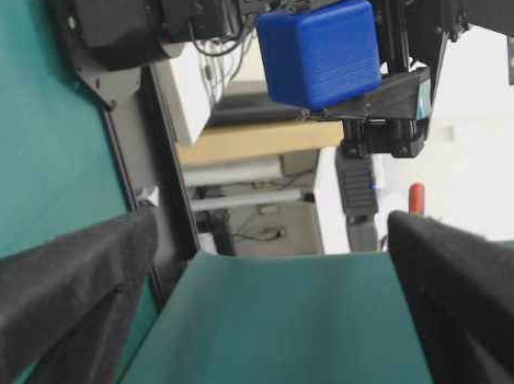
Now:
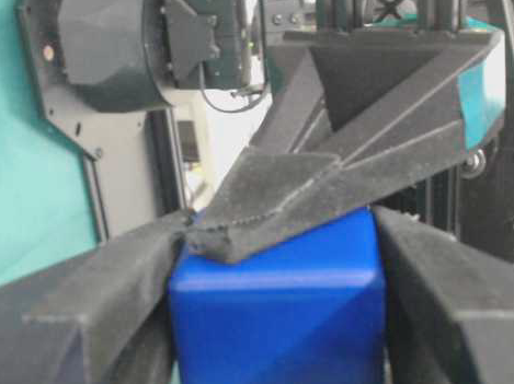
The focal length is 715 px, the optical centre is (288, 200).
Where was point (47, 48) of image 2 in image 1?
[70, 19]
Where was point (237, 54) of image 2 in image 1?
[216, 9]
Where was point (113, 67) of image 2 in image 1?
[122, 29]
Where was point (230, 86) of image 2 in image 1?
[213, 36]
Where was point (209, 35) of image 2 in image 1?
out of view
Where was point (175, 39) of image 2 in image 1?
[167, 3]
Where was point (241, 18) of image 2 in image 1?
out of view
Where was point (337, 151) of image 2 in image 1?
out of view
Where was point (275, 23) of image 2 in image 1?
out of view
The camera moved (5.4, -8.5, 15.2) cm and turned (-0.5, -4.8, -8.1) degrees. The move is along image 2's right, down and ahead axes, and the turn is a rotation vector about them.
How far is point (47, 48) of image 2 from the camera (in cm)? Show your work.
Same point in image 1: (70, 19)
Lens distortion: small
Corrected for the turn = (70, 19) rotated by (0.5, 4.8, 8.1) degrees = (161, -8)
Shift in x = 161 - 47 = 114 px
Pixels from centre = 161 - 288 = -127 px
Depth = (focal length × move right - pixels from centre × move ahead) / shift = (715 × 5.4 - (-127) × 15.2) / 114 = (3861 - (-1930.4)) / 114 = 5791.4 / 114 = 50.8 cm
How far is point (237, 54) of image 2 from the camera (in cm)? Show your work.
Same point in image 1: (216, 9)
Lens distortion: small
Corrected for the turn = (216, 9) rotated by (0.5, 4.8, 8.1) degrees = (304, -1)
Shift in x = 304 - 237 = 67 px
Pixels from centre = 304 - 288 = 16 px
Depth = (focal length × move right - pixels from centre × move ahead) / shift = (715 × 5.4 - 16 × 15.2) / 67 = (3861 - 243.2) / 67 = 3617.8 / 67 = 54.0 cm
